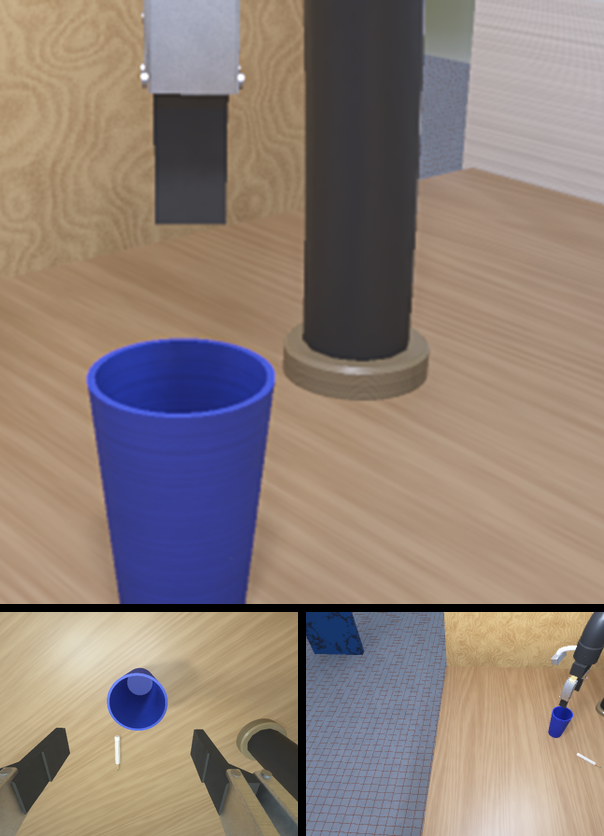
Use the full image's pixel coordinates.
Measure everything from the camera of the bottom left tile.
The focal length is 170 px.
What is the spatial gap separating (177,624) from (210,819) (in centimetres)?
47.8

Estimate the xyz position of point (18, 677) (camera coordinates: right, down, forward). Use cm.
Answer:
(-23.3, -8.3, 29.5)

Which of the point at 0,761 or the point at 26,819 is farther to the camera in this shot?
the point at 26,819

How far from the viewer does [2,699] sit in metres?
0.313

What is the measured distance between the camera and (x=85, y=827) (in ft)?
1.581

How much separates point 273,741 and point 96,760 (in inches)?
13.47

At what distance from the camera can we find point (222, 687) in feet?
1.025

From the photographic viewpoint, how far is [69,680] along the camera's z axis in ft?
0.982

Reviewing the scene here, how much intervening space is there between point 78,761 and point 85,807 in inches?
5.78

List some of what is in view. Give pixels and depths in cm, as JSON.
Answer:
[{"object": "pencil", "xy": [117, 751], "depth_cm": 35.9}, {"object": "cup", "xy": [137, 700], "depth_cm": 28.9}]

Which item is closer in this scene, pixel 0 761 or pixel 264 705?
pixel 264 705

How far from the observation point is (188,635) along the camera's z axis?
271 millimetres

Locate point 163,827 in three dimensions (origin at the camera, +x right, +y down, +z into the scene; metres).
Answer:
(0.038, 0.281, 0.487)

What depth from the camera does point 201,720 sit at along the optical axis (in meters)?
0.341

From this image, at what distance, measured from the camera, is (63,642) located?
0.271 meters

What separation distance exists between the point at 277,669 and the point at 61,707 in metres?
0.400

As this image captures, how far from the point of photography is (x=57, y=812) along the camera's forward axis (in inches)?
17.92
